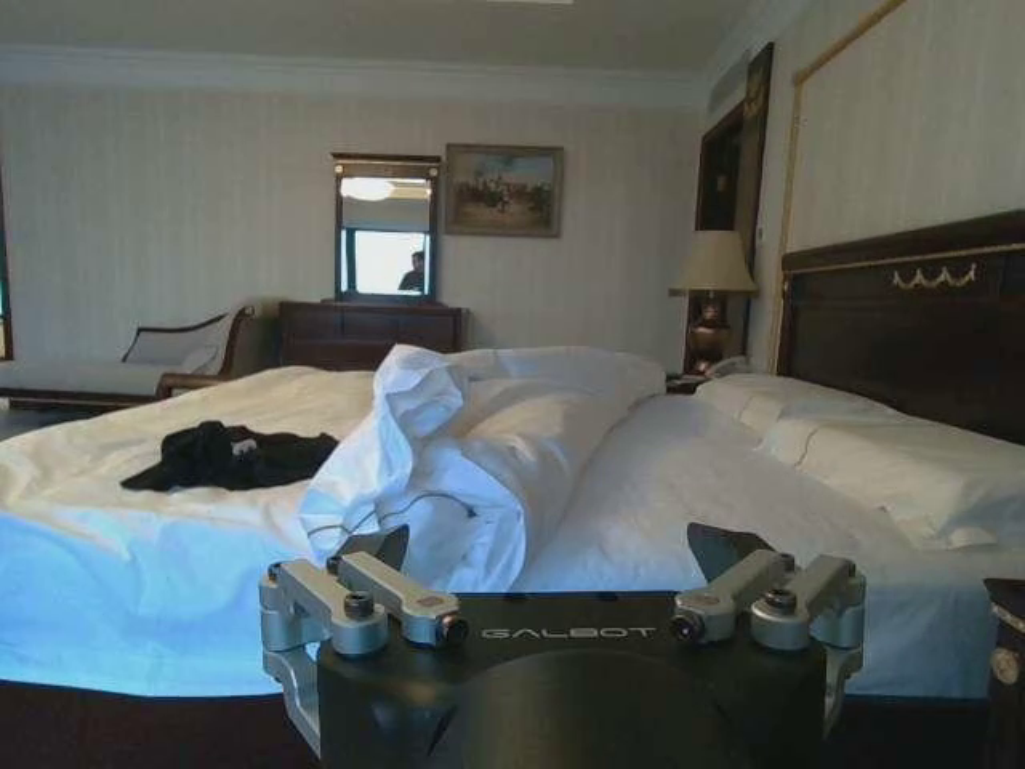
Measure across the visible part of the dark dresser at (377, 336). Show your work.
True size: about 115.3 cm
Opposite edges: (282, 334), (463, 338)
Size in the image = sqrt((463 - 282)^2 + (338 - 334)^2) = 181 px
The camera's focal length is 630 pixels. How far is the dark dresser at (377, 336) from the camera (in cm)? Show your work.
Depth = focal length * true size / size in the image = 630 * 115.3 / 181 = 401.3 cm
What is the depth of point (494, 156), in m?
4.30
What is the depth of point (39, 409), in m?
4.37
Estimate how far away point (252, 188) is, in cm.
435.2
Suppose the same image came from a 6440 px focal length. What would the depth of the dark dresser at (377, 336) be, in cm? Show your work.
Depth = focal length * true size / size in the image = 6440 * 115.3 / 181 = 4102.4 cm
